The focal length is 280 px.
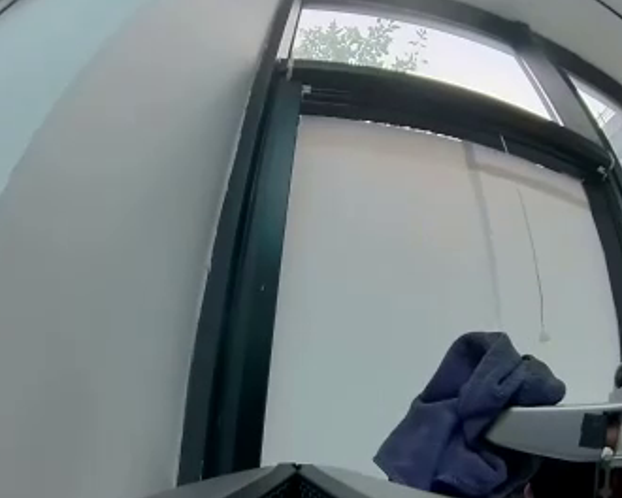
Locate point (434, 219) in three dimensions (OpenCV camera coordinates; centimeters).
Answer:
(23.5, -6.3, 54.4)

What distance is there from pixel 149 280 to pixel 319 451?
12.88 inches

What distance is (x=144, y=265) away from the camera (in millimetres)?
238

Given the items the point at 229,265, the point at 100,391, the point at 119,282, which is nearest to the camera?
the point at 100,391

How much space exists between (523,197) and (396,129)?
32.7 centimetres

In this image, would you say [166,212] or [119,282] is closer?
[119,282]

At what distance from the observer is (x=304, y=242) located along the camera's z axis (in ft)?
1.639

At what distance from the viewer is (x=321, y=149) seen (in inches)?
23.82

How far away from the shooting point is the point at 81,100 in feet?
0.541

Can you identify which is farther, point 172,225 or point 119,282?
point 172,225

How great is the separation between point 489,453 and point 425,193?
518mm

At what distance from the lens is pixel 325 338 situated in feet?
1.385

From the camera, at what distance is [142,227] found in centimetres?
23.8

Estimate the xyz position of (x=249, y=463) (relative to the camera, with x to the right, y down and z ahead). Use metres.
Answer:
(-0.072, 0.249, 0.266)

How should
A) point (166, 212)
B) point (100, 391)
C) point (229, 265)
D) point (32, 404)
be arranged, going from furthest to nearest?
point (229, 265), point (166, 212), point (100, 391), point (32, 404)

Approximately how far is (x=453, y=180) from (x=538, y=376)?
0.542 metres

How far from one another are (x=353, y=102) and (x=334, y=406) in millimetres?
578

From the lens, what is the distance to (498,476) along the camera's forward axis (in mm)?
112

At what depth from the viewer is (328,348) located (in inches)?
16.35

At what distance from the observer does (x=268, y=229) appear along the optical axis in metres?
0.410

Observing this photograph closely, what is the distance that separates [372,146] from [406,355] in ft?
1.428

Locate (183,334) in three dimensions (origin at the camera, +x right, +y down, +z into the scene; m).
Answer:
(-0.151, 0.096, 0.305)

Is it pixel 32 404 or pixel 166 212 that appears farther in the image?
pixel 166 212
